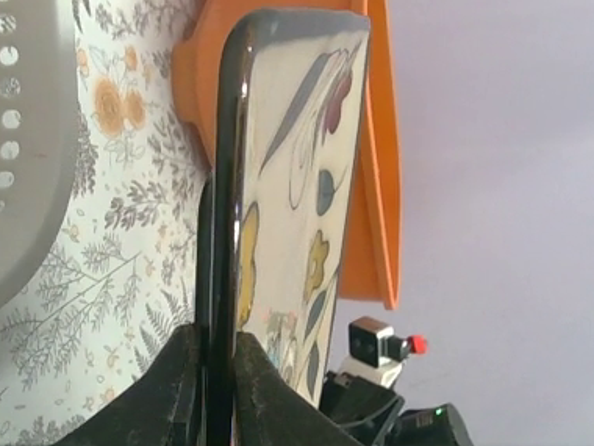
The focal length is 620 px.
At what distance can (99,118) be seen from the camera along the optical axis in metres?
0.409

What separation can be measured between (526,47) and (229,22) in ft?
1.652

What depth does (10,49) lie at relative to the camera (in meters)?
0.216

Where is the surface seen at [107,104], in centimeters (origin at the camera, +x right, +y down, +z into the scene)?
(-13.2, -8.3, 42.0)

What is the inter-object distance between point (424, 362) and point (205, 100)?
60.0 cm

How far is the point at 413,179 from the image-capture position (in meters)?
0.927

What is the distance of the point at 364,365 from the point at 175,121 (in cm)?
29.7

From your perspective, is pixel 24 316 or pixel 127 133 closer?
pixel 24 316

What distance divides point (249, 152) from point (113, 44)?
1.130 ft

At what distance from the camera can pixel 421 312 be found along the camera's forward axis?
3.110 feet

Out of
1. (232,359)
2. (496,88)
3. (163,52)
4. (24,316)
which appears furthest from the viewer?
(496,88)

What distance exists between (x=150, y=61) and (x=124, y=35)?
0.044m

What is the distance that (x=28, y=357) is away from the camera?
31.9 cm

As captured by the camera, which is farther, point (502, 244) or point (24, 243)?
point (502, 244)

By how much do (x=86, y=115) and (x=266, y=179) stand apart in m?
0.279

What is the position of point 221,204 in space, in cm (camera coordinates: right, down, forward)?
(-1.6, -0.4, 12.6)

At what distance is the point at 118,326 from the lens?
42.0 cm

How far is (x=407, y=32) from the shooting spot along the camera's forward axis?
907 millimetres

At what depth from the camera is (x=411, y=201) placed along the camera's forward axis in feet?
3.054

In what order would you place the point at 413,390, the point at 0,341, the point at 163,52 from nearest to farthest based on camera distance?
the point at 0,341
the point at 163,52
the point at 413,390

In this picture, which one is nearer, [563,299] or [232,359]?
[232,359]

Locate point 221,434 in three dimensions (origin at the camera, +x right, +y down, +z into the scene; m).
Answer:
(-0.015, 0.043, 0.122)

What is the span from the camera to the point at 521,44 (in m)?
0.878
